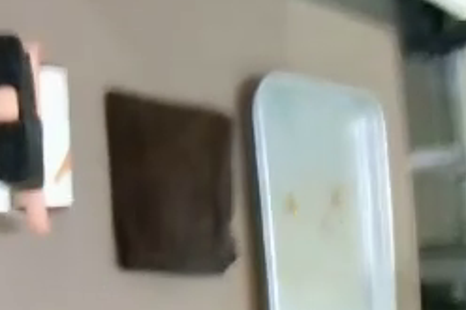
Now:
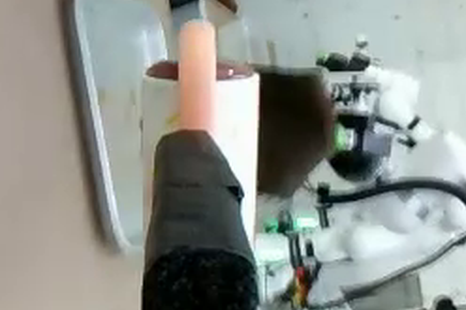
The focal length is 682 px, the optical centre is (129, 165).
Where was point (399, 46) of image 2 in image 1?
out of view
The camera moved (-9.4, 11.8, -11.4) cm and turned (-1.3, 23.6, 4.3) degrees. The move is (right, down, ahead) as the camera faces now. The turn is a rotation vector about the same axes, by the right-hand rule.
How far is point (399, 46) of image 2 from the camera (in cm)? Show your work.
Same point in image 1: out of view, so can't triangulate
Depth by eye ≈ 342.8 cm
